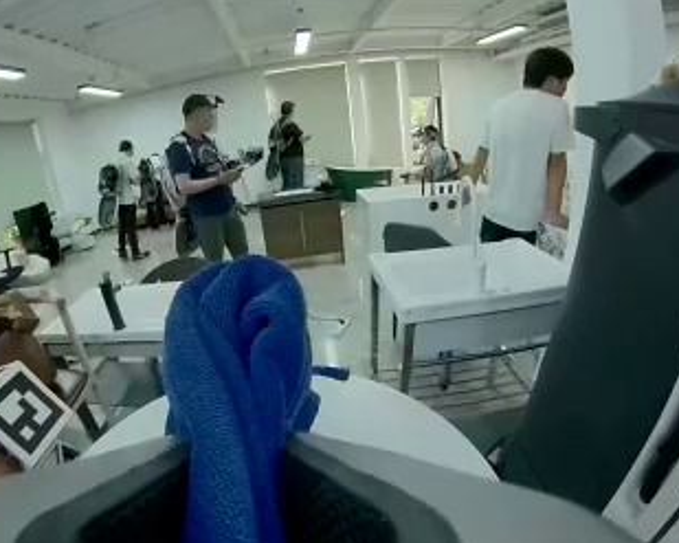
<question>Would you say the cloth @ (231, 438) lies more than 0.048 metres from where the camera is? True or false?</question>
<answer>True.</answer>
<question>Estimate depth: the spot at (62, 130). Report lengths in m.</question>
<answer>3.76 metres.</answer>
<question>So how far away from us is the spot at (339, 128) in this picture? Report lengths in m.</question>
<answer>5.26 metres.</answer>
